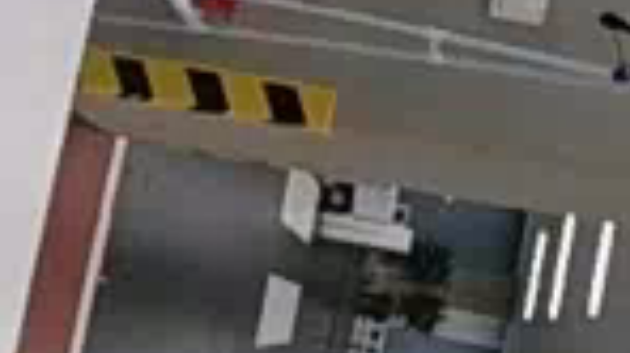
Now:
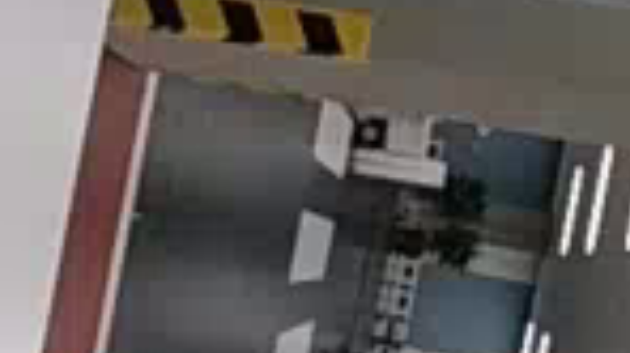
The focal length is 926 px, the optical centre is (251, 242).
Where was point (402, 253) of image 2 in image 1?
[368, 317]
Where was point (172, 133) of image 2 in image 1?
[139, 198]
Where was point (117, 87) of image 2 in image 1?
[84, 150]
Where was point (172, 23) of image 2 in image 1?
[140, 92]
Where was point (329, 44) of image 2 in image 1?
[294, 115]
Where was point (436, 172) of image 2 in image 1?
[402, 237]
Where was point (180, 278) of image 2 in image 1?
[146, 342]
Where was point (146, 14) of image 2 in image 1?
[115, 83]
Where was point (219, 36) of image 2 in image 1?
[186, 104]
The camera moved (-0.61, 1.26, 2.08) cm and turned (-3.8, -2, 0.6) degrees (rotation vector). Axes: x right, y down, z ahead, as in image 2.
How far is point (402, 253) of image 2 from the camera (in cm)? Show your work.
Match in image 1: (368, 317)
Lens distortion: small
Corrected for the turn = (368, 317) rotated by (3.8, 2, -0.6) degrees = (401, 254)
Parallax in x = 401 - 402 = -1 px, too small to triangulate
Estimated depth ≈ 1429.7 cm
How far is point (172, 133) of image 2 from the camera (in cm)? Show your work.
Match in image 1: (139, 198)
Lens distortion: small
Corrected for the turn = (139, 198) rotated by (3.8, 2, -0.6) degrees = (170, 137)
Parallax in y = 137 - 133 = 4 px, too small to triangulate
Estimated depth ≈ 369.4 cm
